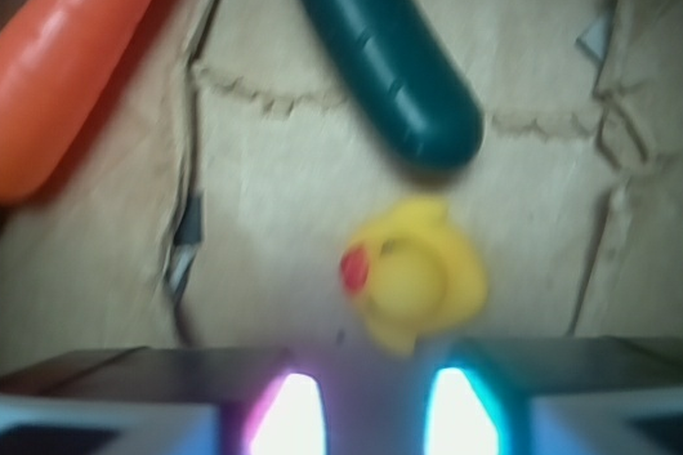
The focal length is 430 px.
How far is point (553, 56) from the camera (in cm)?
10.2
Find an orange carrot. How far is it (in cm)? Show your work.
Position in the image: (30, 93)
Edge pixels: (16, 13), (110, 72)
Size in pixels = √((110 − 16)² + (72 − 13)²) = 111 px
Physical size ≈ 2.4 cm
Depth = focal length × physical size ÷ size in pixels = 430 × 2.4 ÷ 111 = 9.3 cm
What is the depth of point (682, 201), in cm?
9.8
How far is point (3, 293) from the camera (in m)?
0.114
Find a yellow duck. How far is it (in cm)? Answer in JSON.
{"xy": [414, 276], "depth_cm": 8.6}
